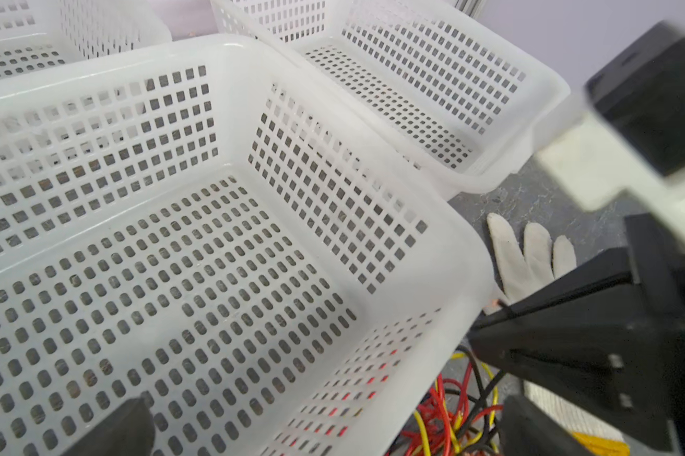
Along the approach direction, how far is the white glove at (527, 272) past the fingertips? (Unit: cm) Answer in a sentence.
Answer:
The white glove at (527, 272) lies ahead of the gripper tips, along the gripper axis, by 23.2 cm.
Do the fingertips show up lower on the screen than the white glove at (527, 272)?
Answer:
Yes.
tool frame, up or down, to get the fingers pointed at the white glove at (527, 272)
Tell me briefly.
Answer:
You'd move down.
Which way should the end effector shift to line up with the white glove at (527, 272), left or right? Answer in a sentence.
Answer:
Relative to the end effector, the white glove at (527, 272) falls on the right.
